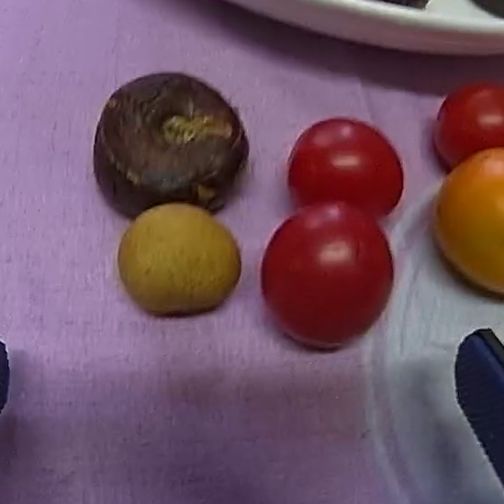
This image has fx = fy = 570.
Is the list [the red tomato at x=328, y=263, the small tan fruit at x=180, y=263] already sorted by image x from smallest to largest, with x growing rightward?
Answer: no
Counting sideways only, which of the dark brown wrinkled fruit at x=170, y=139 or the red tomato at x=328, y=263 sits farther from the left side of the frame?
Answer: the red tomato
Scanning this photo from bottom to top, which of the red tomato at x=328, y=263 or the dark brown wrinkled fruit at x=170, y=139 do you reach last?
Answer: the dark brown wrinkled fruit
